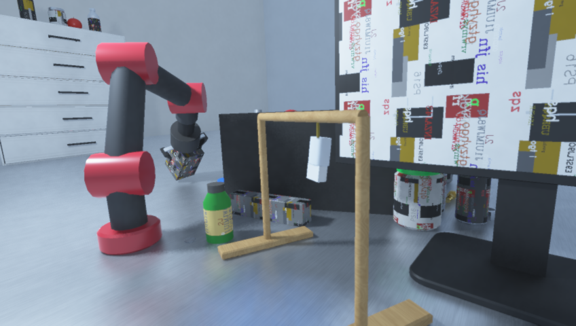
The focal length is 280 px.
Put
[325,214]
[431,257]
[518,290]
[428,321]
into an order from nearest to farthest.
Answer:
1. [428,321]
2. [518,290]
3. [431,257]
4. [325,214]

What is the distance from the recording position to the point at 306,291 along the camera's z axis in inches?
13.83

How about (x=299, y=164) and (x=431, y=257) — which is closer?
(x=431, y=257)

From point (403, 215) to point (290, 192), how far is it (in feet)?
0.808

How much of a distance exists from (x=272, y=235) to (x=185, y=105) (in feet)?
1.319

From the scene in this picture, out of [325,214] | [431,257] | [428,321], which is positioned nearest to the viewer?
[428,321]

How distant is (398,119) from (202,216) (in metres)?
0.446

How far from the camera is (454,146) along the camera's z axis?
1.238 feet

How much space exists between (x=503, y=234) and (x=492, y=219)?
21.4cm

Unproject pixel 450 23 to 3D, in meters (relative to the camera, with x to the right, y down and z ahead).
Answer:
(0.204, -0.176, 0.359)

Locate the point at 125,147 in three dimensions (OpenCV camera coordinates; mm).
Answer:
(-270, -25, 472)

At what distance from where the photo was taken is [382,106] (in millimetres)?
432

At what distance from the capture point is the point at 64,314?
326mm

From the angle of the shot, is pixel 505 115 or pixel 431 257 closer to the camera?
pixel 505 115

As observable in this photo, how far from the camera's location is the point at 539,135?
12.62 inches

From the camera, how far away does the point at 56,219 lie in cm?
64.3

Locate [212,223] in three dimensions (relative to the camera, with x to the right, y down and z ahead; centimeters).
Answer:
(-12.9, 10.3, 48.4)

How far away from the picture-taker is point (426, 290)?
34.5 centimetres

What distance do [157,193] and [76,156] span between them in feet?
4.194

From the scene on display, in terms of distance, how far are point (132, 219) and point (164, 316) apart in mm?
217

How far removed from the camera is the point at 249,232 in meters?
0.531

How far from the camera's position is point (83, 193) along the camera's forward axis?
0.859 metres
